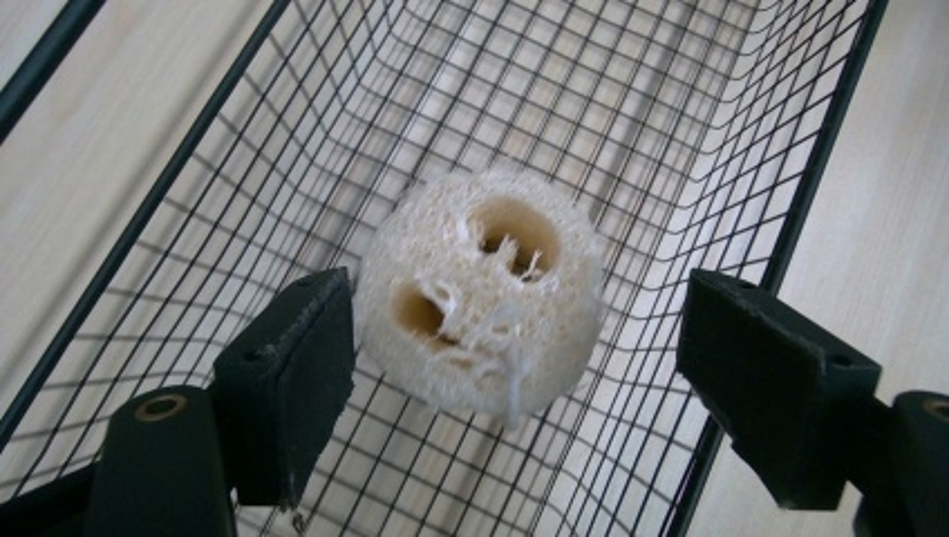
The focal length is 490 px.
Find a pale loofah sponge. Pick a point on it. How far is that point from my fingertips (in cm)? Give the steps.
Where the fingertips would meet: pixel (516, 301), depth ≈ 11.4 cm
Pale loofah sponge: pixel (480, 305), depth ≈ 11.3 cm
Forward = object depth − fingertip depth = 11.3 − 11.4 = -0.1 cm
Right of the fingertips ≈ -0.8 cm
Down from the fingertips ≈ 0.1 cm
Straight-line distance = √(forward² + right² + down²) = √((-0.1)² + (-0.8)² + 0.1²) = 0.8 cm
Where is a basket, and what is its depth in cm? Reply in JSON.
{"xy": [668, 104], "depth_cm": 21.3}
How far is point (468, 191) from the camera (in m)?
0.120
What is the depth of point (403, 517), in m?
0.180
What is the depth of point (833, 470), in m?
0.068
